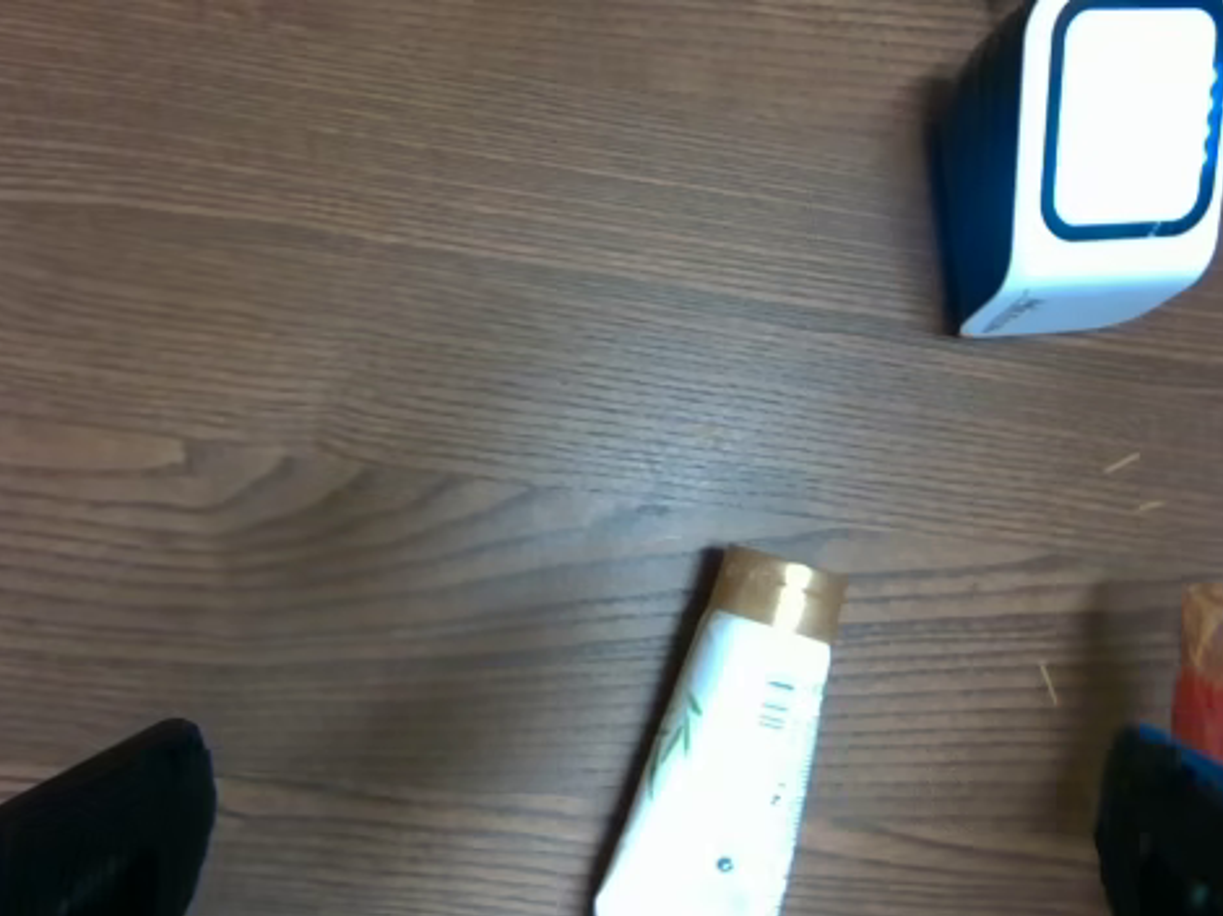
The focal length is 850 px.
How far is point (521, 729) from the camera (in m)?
0.33
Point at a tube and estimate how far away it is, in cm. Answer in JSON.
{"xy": [706, 847], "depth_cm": 30.0}
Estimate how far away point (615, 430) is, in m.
0.35
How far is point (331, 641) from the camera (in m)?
0.32
